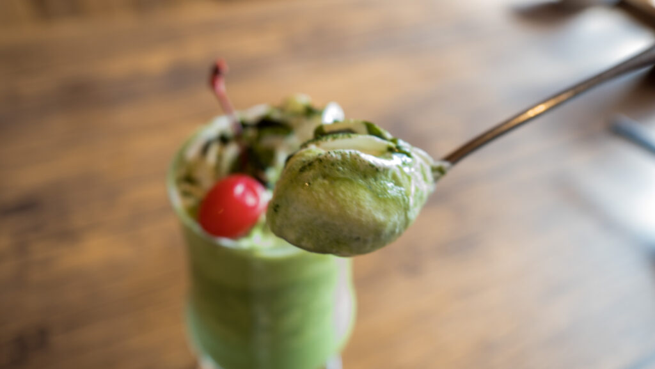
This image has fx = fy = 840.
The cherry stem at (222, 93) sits 0.270 m from the camera.
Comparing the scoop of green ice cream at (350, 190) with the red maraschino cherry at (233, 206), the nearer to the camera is the scoop of green ice cream.
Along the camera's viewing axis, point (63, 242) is 0.346 m out.
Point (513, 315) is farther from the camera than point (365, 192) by 0.128 m.
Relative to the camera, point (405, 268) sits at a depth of 0.347 m.
